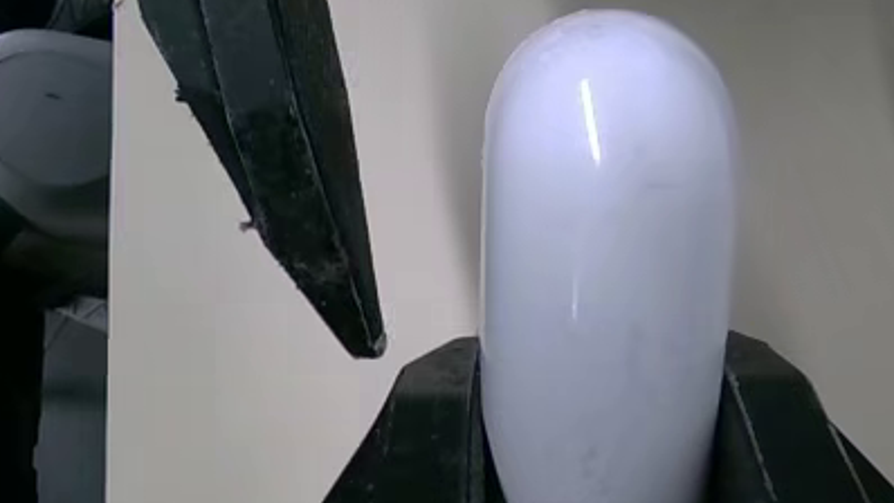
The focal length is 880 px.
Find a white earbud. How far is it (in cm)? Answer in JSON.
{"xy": [609, 153], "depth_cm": 6.7}
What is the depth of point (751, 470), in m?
0.07
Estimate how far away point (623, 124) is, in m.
0.07
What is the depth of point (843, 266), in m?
0.15
